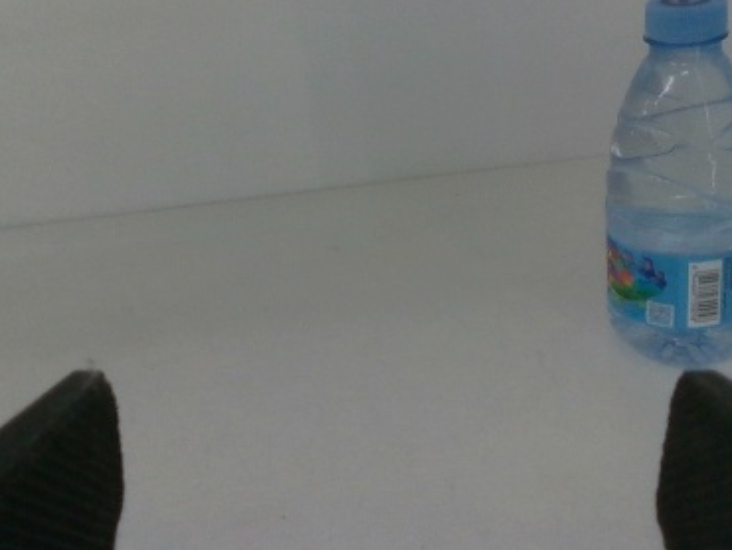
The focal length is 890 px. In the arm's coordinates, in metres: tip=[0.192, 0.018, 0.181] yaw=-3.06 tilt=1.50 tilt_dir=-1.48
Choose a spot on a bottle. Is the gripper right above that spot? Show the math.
Bottle: at (685, 186)
Where the gripper would land: below the image
Error right in the image ≈ 0.128 m
Error up in the image ≈ 0.250 m
Image right, in the arm's axes = (cos(yaw), sin(yaw)) = (cos(-3.06), sin(-3.06)) = (-0.997, -0.082)
Image up, in the arm's axes = (-sin(yaw), cos(yaw)) = (0.082, -0.997)
Move = error right × image right + error up × image up = 0.128 × (-0.997, -0.082) + 0.250 × (0.082, -0.997) = (-0.107, -0.260) m
Target = tip + move = (0.192, 0.018) + (-0.107, -0.260) = (0.085, -0.242) m
Distance to move = √((-0.107)² + (-0.260)²) = 0.281 m
Lined up (within 0.02 m)? 0.281 ≥ 0.02, so no
